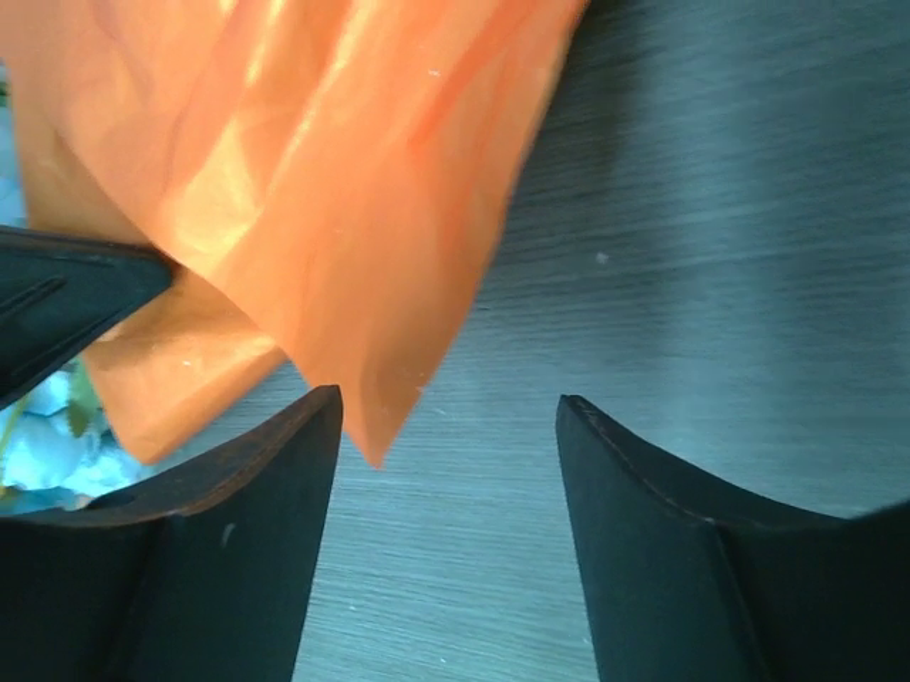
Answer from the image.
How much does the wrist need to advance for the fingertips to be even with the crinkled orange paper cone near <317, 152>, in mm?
approx. 71 mm
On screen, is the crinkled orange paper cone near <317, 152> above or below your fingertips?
above
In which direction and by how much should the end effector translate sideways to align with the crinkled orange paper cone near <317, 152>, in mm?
40 mm to the left
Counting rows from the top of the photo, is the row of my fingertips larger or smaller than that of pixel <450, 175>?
larger
